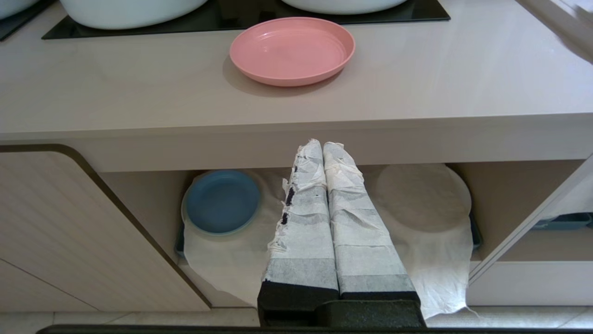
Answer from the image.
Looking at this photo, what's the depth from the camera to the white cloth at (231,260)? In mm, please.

About 765mm.

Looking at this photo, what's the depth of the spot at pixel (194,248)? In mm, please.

About 768mm.

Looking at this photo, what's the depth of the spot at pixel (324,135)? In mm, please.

About 415mm.

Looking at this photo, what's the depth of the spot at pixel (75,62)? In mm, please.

About 535mm.

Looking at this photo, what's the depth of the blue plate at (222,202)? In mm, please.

About 830mm.

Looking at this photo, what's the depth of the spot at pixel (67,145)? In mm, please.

About 440mm.

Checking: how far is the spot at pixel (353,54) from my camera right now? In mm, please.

Close to 461mm.

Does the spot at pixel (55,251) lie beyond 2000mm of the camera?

no

